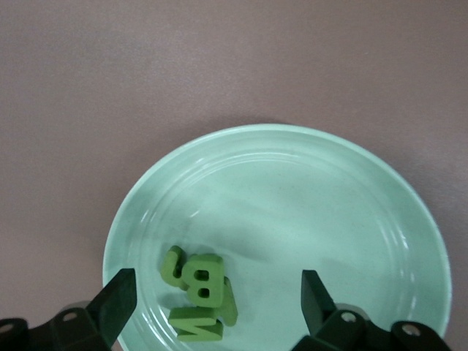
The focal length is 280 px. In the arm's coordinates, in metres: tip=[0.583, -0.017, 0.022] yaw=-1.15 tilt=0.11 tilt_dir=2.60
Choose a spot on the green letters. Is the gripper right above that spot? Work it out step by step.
Green letters: pixel (199, 292)
Where the gripper would land: (221, 277)
Error right in the image ~ -0.015 m
Error up in the image ~ -0.011 m
Image right, in the arm's axes = (cos(yaw), sin(yaw)) = (cos(-1.15), sin(-1.15)) = (0.408, -0.913)
Image up, in the arm's axes = (-sin(yaw), cos(yaw)) = (0.913, 0.408)
Move = error right * image right + error up * image up = -0.015 * (0.408, -0.913) + (-0.011) * (0.913, 0.408) = (-0.016, 0.009) m
Target = tip + move = (0.583, -0.017) + (-0.016, 0.009) = (0.567, -0.008) m
Distance to move = sqrt((-0.016)**2 + 0.009**2) = 0.018 m
Lined up (within 0.02 m)? 0.018 < 0.02, so yes
